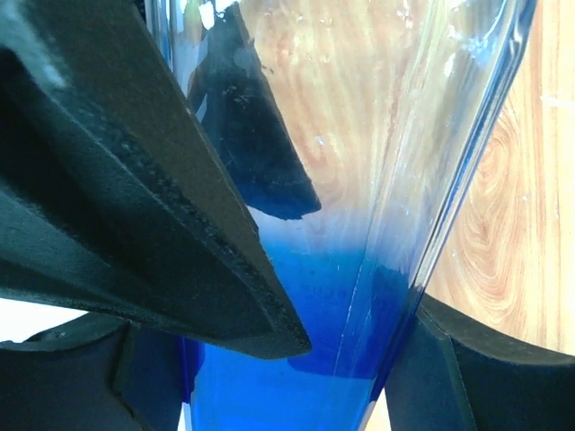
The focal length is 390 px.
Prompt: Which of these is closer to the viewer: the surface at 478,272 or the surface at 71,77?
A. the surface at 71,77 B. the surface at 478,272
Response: A

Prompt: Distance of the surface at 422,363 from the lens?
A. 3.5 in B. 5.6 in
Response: A

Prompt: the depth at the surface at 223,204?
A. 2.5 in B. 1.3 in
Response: A

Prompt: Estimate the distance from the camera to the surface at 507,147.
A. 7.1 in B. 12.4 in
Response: B

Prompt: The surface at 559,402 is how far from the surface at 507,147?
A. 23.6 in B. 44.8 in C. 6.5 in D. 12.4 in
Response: D

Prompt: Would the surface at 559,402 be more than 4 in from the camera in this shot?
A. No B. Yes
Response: A

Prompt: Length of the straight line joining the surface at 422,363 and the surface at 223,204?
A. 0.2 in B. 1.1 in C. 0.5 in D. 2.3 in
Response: D

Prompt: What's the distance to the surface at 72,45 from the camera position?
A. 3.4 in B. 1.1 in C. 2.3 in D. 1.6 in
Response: D

